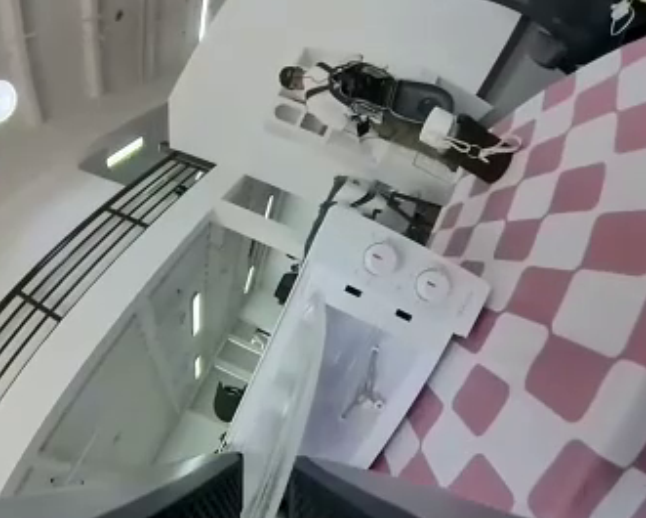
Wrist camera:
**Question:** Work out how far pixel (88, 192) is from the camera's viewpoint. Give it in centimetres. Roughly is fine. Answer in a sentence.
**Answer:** The z-distance from the camera to pixel (88, 192) is 313 cm.

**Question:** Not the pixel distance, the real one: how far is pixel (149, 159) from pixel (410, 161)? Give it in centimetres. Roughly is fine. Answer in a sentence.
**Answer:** The segment joining pixel (149, 159) and pixel (410, 161) has a length of 355 cm.

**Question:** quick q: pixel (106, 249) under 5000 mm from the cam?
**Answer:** Yes

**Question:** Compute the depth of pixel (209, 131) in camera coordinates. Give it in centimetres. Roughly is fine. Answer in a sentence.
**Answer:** Pixel (209, 131) sits 358 cm from the camera.

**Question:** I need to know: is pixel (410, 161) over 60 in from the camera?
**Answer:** Yes

